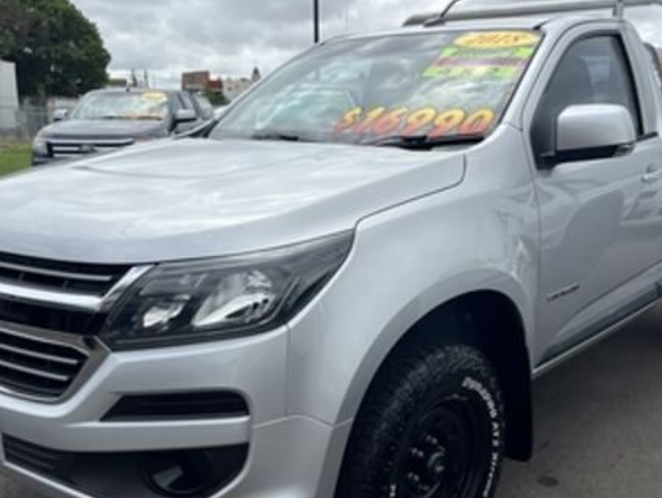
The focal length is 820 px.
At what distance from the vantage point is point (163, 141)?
363 centimetres

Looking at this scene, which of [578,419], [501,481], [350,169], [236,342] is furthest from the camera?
[578,419]

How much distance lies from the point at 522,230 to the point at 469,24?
131 centimetres

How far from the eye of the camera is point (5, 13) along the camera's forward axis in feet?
210

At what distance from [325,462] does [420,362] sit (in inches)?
17.5

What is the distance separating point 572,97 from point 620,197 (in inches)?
18.8

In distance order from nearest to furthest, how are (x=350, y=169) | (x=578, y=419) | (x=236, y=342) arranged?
(x=236, y=342) < (x=350, y=169) < (x=578, y=419)

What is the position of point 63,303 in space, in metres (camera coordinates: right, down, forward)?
(-0.66, 0.14, 2.04)

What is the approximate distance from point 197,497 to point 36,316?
0.62 meters

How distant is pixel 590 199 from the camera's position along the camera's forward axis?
3.20 m

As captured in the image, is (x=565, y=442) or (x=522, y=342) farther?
(x=565, y=442)

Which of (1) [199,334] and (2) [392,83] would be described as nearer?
(1) [199,334]

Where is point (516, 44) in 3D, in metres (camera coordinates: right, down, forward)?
(0.73, -0.81, 3.26)

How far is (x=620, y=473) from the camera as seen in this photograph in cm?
336

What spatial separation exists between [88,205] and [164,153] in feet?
2.92

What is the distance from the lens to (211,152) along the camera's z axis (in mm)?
3102

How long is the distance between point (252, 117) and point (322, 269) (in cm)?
182

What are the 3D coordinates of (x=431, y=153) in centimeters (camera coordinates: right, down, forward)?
(33, -31, 269)

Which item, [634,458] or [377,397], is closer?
[377,397]

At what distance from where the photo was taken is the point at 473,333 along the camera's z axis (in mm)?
2753

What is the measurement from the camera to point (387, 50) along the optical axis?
143 inches

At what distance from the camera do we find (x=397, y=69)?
3.44 meters

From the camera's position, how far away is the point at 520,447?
2.90 metres
